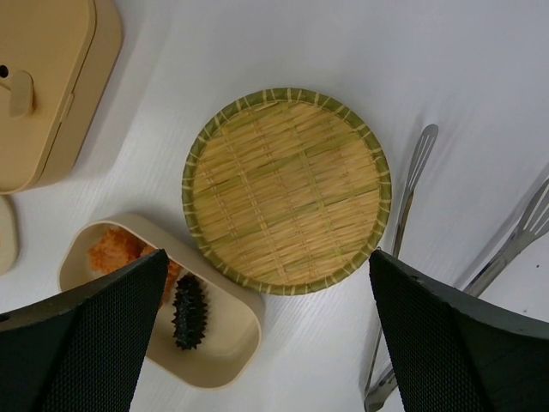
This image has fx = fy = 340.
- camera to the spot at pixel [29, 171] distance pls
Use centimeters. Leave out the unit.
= 27.4
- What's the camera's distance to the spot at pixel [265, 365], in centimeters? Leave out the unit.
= 34.6
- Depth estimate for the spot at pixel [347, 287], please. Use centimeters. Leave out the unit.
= 32.0
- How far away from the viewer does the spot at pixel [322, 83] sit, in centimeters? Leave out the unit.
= 28.5
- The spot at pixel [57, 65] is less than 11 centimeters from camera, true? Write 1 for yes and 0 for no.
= 0
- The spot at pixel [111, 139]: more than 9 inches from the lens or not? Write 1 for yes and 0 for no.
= 1
